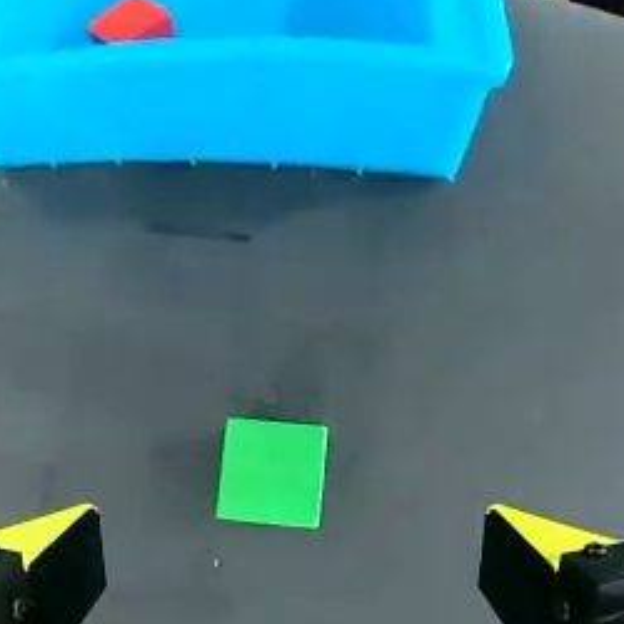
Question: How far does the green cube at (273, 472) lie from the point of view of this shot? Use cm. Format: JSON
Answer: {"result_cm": 14.0}

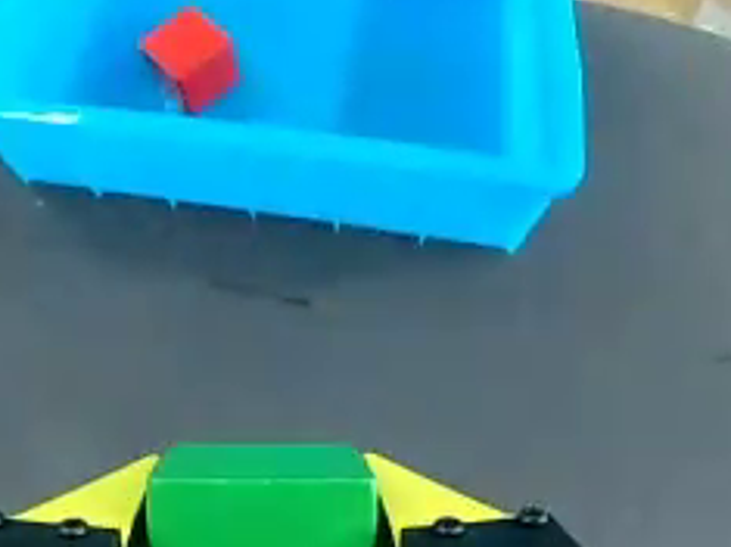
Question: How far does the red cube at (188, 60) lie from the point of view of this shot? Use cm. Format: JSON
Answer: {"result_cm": 26.0}

